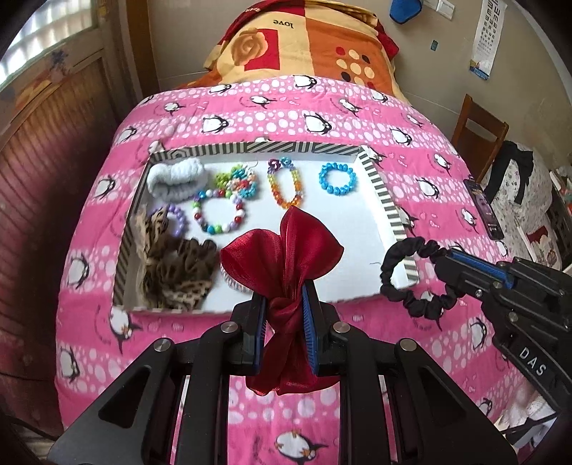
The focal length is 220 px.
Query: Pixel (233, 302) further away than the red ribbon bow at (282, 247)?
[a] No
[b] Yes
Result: b
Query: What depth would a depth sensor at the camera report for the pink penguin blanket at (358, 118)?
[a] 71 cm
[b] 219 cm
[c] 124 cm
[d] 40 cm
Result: d
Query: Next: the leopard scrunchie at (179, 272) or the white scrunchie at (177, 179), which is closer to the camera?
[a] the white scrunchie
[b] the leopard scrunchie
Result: b
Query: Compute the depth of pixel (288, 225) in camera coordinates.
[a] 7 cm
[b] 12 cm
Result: b
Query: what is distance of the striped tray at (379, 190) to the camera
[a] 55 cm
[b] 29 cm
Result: b
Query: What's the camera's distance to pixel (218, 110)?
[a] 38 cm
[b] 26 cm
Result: a
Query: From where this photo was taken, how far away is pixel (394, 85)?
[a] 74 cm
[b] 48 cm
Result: b
